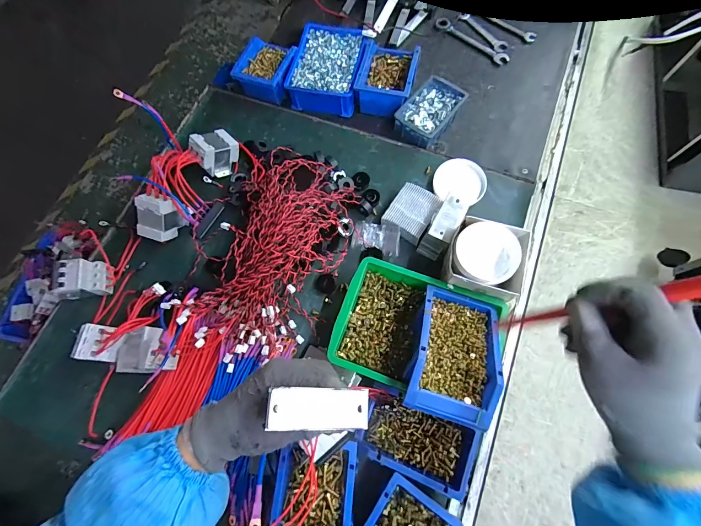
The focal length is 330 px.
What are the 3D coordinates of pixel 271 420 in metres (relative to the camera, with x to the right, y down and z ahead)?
(-0.059, 0.117, 0.248)

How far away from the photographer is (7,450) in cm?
119.2

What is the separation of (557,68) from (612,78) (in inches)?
4.69

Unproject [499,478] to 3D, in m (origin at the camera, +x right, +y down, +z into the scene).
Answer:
(0.231, 0.333, 0.517)

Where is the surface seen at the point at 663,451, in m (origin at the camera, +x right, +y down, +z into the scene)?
(0.213, 0.128, 0.227)

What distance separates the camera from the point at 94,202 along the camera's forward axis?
4.902 feet

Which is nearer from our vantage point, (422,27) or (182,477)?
(182,477)

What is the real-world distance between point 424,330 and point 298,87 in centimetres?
55.7

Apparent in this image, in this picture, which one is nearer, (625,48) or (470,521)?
(470,521)

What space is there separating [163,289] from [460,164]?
0.596m

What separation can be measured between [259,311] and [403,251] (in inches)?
11.00

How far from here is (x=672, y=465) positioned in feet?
0.740

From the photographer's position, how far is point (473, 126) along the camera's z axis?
71.9 cm

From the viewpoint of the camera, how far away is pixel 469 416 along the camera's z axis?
0.434m

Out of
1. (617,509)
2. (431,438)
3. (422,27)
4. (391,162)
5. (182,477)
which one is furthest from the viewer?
(422,27)

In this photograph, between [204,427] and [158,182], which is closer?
[204,427]

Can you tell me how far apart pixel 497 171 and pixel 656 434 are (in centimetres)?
53.9

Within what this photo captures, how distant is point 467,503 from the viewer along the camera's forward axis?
1.674 ft

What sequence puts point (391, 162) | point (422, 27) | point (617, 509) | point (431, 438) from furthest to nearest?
point (422, 27) > point (391, 162) > point (431, 438) > point (617, 509)

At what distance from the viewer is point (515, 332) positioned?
0.582 meters

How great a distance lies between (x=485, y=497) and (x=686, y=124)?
0.812 meters

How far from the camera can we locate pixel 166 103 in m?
1.681

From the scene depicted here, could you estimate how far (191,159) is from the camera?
2.084 ft
